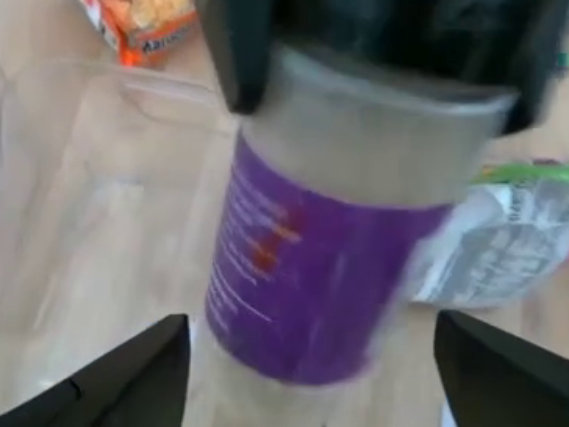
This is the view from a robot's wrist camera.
**Question:** Find the distance between the spot at [544, 138] and the camera.
A: 69 centimetres B: 40 centimetres C: 23 centimetres
**Answer:** B

**Question:** Is the gap between the camera and the spot at [543, 358] smaller than 14 centimetres?
A: Yes B: No
**Answer:** A

**Question:** How far is the spot at [415, 215] from me, looking through this camera?
A: 4 centimetres B: 8 centimetres
**Answer:** B

**Question:** How far is the spot at [138, 222] beyond the spot at [427, 93] as seen from the camera?
A: 12 centimetres B: 25 centimetres C: 51 centimetres
**Answer:** B

